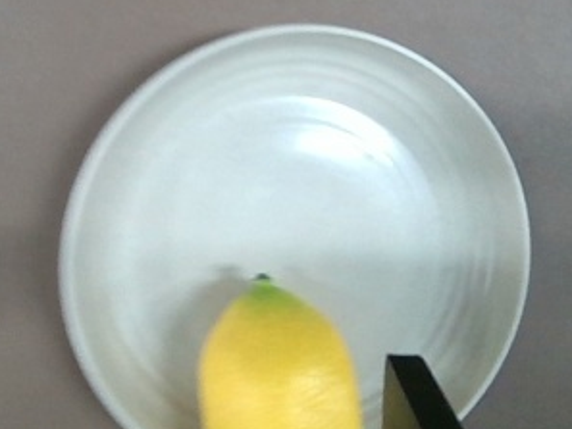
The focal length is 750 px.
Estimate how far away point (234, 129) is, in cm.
31.2
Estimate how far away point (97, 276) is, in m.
0.30
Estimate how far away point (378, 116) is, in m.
0.32
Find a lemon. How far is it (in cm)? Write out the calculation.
Location: (280, 401)
Opposite edges: (198, 405), (357, 388)
Size in the image = √((357 - 198)² + (405 - 388)²) = 160 px
True size ≈ 6.1 cm
Distance = focal length · true size / size in the image = 750 · 6.1 / 160 = 28.6 cm
